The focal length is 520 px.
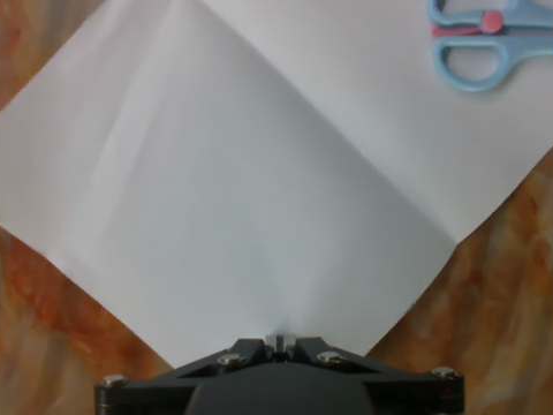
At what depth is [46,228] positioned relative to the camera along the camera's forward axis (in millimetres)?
268

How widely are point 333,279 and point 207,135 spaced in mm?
97

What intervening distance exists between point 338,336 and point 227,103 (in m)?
0.131

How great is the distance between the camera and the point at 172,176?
26.3 centimetres

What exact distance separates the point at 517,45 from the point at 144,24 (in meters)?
0.182

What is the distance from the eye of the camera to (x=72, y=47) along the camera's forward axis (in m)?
0.261

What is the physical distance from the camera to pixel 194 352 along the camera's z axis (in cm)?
27.0

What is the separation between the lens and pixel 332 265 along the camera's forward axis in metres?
0.265

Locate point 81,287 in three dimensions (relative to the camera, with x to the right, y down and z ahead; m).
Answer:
(-0.100, 0.041, 0.270)

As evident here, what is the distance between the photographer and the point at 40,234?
0.880 feet

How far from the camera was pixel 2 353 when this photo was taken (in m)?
0.275

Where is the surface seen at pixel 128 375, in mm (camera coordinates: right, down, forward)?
(-76, 87, 273)

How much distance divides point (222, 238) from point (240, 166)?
0.123ft

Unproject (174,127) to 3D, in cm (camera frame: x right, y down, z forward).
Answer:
(-5.1, -4.0, 26.1)

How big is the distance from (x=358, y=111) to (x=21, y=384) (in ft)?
0.732

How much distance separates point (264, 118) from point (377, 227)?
0.260 feet

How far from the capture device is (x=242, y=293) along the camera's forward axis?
26.7 cm

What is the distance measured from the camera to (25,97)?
0.865ft
